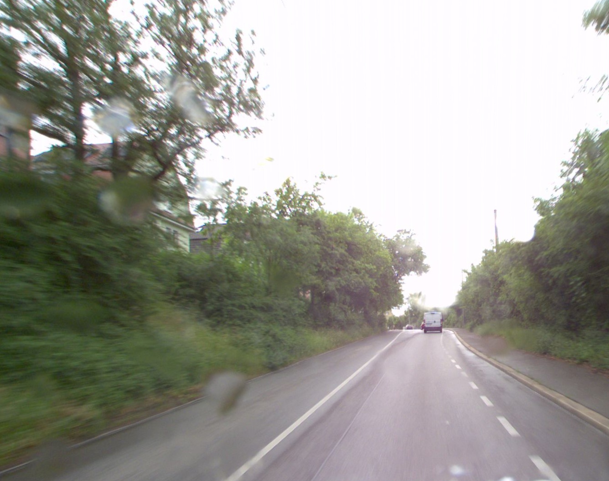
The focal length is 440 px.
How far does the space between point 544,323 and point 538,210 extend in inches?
262

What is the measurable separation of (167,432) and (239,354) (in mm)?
7741

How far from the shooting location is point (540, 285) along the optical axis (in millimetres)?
14044

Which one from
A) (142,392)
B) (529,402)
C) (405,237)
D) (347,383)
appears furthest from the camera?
(405,237)

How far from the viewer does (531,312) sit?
17.5 meters

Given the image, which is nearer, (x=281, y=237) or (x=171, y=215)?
(x=171, y=215)

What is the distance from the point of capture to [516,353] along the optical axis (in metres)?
14.8

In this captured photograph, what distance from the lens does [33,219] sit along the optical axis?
10.7 m

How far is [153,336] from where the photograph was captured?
12409 millimetres

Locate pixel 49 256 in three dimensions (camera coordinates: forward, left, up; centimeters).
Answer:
(1071, 498, -46)

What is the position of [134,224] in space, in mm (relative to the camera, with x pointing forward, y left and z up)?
(11984, 3779, 272)

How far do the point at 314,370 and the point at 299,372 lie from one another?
1.64 feet

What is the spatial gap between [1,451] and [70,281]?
499 centimetres

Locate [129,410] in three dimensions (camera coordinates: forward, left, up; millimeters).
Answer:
(9029, 3173, -3198)

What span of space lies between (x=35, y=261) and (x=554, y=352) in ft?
45.1

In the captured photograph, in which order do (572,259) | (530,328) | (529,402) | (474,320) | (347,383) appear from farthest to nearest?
(474,320)
(530,328)
(572,259)
(347,383)
(529,402)

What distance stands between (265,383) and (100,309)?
4.37m

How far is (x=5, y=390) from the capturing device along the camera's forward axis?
7.95 metres

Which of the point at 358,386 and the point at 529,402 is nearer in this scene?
the point at 529,402

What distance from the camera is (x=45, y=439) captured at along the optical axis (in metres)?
7.08

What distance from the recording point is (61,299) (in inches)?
414

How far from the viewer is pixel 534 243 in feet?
45.0

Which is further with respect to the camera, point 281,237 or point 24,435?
point 281,237
